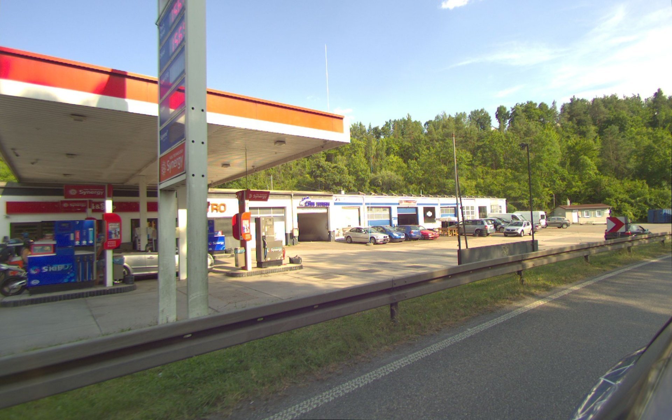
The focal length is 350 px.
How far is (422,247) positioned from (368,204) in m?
11.0

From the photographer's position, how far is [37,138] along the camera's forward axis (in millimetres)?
11300

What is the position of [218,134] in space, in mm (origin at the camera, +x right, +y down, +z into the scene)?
(-3748, -2300, 11543)

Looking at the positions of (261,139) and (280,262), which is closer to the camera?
(261,139)

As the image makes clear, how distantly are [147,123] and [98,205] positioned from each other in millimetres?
13668

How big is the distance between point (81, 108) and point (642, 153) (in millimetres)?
103302

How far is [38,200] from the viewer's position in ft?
62.1

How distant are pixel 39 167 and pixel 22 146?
460 centimetres

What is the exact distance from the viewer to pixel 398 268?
1369 cm

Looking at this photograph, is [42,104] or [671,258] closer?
[42,104]

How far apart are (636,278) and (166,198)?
10049 millimetres

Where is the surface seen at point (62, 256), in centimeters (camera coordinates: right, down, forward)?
(-768, 140, 991)

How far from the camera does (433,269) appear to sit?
1339 cm

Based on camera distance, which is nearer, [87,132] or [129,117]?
[129,117]

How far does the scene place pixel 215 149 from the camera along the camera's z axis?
550 inches

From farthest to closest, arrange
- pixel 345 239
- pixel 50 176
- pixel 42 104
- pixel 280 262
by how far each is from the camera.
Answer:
pixel 345 239 → pixel 50 176 → pixel 280 262 → pixel 42 104

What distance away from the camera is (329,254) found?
2081cm

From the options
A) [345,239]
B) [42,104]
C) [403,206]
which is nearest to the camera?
[42,104]

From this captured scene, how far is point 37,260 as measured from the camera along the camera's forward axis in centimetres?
960

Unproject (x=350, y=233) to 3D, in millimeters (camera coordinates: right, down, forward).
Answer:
(1672, 2304, 30521)

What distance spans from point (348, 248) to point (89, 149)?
54.2 ft

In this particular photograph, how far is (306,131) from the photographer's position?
11.8m

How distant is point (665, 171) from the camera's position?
74791 mm
